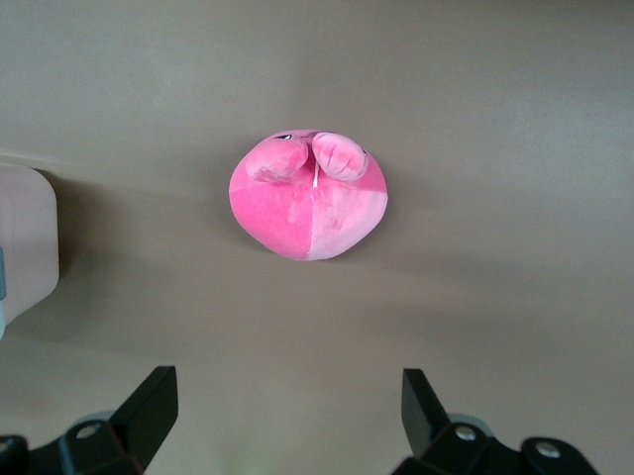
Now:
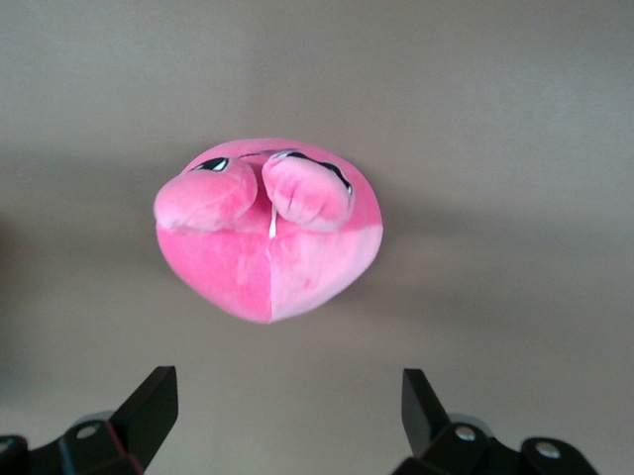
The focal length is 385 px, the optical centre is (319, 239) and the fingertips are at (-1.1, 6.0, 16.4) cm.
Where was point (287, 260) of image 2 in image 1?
[324, 203]
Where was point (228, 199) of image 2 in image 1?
[294, 154]
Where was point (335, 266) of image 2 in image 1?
[354, 214]
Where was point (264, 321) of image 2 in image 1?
[304, 252]
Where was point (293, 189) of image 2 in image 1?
[332, 150]
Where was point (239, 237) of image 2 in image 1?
[293, 188]
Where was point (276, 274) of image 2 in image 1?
[316, 212]
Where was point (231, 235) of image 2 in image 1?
[288, 186]
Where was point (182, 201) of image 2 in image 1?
[268, 154]
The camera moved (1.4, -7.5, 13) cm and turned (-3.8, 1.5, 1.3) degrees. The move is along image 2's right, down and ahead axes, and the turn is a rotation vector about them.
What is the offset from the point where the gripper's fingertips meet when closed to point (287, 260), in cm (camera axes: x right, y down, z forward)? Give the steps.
Same point in image 1: (324, 203)
Lens distortion: small
With the camera's turn undone = (324, 203) rotated by (3.8, -1.5, -1.3) degrees = (313, 177)
Shift in y = 177 - 260 = -83 px
Pixels from centre = 177 - 239 = -62 px
Depth = (focal length · move down - pixels from centre · move ahead) / shift = (385 · (-7.5) - (-62) · 13) / (-83) = (-2887.5 - (-806)) / (-83) = -2081.5 / (-83) = 25.1 cm
Right of the camera = (x - centre x) · depth / focal length = (287 - 319) · 25.1 / 385 = -2.1 cm
Down from the camera = (y - centre y) · depth / focal length = (260 - 239) · 25.1 / 385 = 1.4 cm
Offset = (right, down, depth) - fingertips = (-2.1, 1.4, 25.1) - (-1.1, 6.0, 16.4) = (-1.0, -4.6, 8.7) cm
Is that point where the fingertips would close? no
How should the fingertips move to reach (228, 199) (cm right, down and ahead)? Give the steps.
Same point in image 1: (294, 154)
Lens distortion: small
With the camera's turn undone = (294, 154) rotated by (3.8, -1.5, -1.3) degrees = (281, 127)
Shift in y = 127 - 199 = -72 px
Pixels from centre = 127 - 239 = -112 px
Depth = (focal length · move down - pixels from centre · move ahead) / shift = (385 · (-7.5) - (-112) · 13) / (-72) = (-2887.5 - (-1456)) / (-72) = -1431.5 / (-72) = 19.9 cm
Right of the camera = (x - centre x) · depth / focal length = (228 - 319) · 19.9 / 385 = -4.7 cm
Down from the camera = (y - centre y) · depth / focal length = (199 - 239) · 19.9 / 385 = -2.1 cm
Offset = (right, down, depth) - fingertips = (-4.7, -2.1, 19.9) - (-1.1, 6.0, 16.4) = (-3.6, -8.1, 3.5) cm
Is that point where the fingertips would close? no
